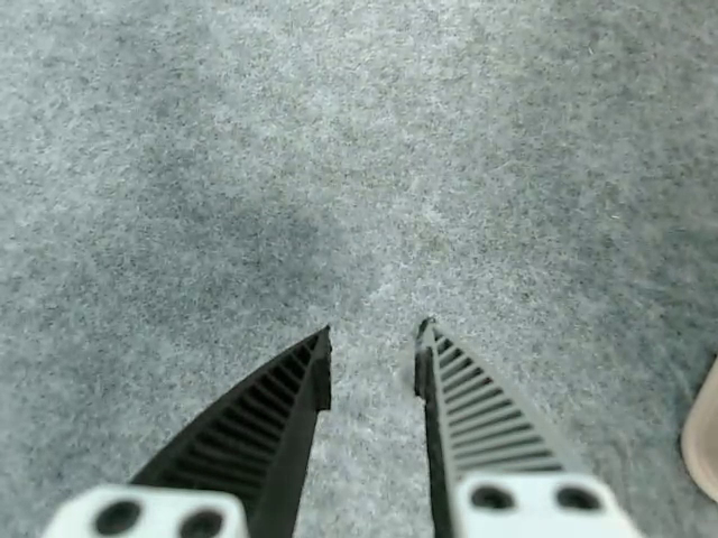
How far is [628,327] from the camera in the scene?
0.571 ft

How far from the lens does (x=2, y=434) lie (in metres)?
0.17

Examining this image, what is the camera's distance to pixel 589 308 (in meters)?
0.18

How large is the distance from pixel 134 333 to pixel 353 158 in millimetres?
102

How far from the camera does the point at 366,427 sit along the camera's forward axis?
170 mm

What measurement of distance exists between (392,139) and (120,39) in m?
0.12

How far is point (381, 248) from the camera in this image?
18.4 centimetres

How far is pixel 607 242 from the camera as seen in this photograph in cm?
18.1

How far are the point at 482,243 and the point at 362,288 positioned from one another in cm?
4.6

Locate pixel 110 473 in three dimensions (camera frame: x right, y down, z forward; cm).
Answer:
(-8.3, 6.8, 17.0)

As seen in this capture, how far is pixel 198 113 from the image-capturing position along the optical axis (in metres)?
0.20

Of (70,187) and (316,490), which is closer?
(316,490)

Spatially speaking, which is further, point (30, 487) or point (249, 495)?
point (30, 487)

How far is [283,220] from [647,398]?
139 millimetres

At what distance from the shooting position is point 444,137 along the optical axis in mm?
193

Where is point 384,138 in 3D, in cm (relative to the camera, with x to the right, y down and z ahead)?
(1.0, -5.0, 19.4)

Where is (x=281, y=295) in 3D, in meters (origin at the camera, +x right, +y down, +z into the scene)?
(-0.028, 0.009, 0.182)

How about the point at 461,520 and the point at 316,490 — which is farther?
the point at 316,490

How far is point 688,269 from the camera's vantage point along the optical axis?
0.18 metres

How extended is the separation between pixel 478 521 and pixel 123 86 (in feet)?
0.67

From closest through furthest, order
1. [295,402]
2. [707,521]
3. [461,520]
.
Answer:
1. [461,520]
2. [295,402]
3. [707,521]

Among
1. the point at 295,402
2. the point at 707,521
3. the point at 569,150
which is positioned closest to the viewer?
the point at 295,402

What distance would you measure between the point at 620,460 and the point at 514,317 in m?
0.06
